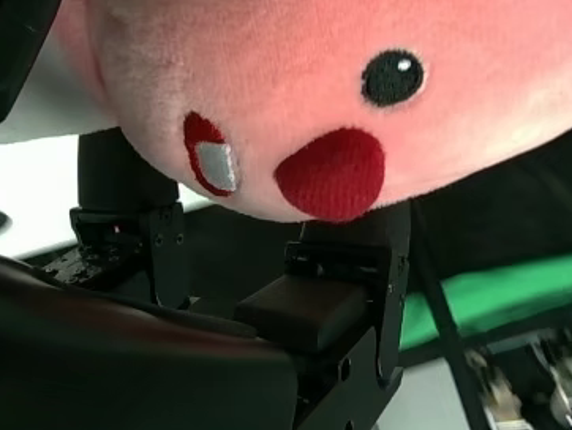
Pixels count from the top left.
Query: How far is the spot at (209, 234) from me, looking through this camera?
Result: 88.2 cm
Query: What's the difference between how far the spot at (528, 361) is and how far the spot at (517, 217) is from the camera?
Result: 324.9 cm
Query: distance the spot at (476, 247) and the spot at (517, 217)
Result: 6.9 cm
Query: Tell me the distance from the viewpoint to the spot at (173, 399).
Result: 7.0 cm
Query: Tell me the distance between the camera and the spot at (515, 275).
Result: 81.5 cm
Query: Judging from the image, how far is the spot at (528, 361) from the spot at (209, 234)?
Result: 372.1 cm
